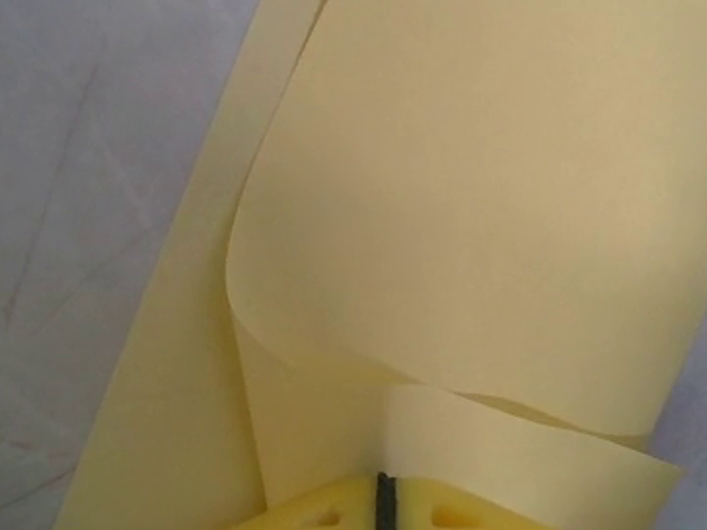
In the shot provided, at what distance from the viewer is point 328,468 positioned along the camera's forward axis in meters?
0.088

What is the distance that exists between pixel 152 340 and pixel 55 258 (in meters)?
0.012

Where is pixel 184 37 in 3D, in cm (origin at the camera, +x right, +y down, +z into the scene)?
(-1.4, -1.9, 6.4)

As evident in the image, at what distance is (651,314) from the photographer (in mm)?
122

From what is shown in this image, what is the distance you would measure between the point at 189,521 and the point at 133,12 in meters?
0.049

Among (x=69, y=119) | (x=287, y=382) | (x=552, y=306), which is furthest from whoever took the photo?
(x=552, y=306)

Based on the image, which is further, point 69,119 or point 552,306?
point 552,306

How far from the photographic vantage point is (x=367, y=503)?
0.083 meters

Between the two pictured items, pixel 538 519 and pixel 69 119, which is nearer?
pixel 69 119

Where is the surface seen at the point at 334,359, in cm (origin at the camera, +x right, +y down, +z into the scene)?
(-0.2, 1.0, 8.4)

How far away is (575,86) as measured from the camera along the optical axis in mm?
95

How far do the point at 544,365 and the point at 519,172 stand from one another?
3.0 centimetres

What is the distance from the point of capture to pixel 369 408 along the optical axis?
8.9 centimetres

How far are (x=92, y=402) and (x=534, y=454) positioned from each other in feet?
0.222

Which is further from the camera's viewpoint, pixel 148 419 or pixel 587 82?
pixel 587 82

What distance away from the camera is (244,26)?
6.7cm

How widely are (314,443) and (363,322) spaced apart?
0.014 m

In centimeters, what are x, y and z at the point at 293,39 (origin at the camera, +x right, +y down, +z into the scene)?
(-0.6, -2.1, 7.1)

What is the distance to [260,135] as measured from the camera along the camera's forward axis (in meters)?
0.071

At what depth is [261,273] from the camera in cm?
7.5

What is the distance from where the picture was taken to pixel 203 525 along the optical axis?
0.261ft

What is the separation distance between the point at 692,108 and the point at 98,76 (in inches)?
3.50

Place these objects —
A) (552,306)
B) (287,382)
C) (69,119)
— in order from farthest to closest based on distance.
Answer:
(552,306) > (287,382) > (69,119)
